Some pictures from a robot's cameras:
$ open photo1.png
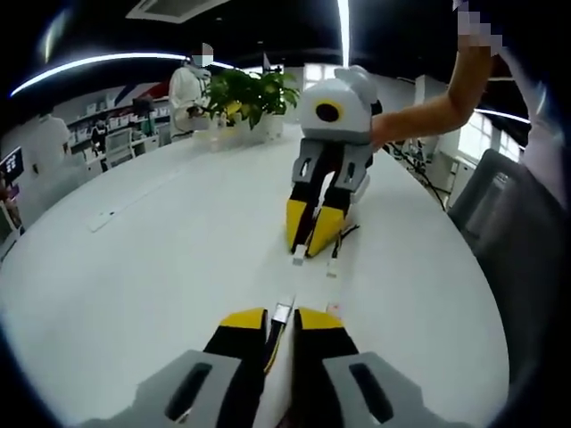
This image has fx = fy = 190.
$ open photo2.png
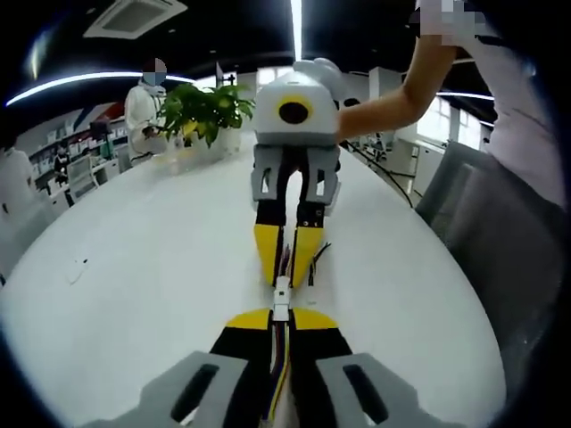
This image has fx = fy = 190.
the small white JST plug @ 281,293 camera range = 13.1 cm
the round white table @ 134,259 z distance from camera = 19.8 cm
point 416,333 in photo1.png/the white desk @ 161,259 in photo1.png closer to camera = point 416,333 in photo1.png
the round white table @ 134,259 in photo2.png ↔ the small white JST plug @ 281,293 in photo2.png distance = 21.9 cm
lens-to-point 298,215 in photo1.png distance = 18.1 cm
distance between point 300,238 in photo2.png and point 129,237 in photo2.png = 29.4 cm
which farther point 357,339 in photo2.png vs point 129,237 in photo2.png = point 129,237 in photo2.png
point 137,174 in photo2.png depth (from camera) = 63.3 cm
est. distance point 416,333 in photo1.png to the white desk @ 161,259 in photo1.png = 24.5 cm
